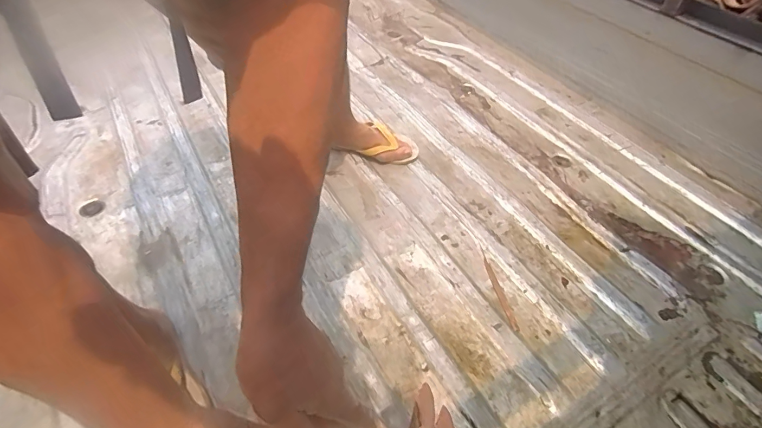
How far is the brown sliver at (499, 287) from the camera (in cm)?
78.7
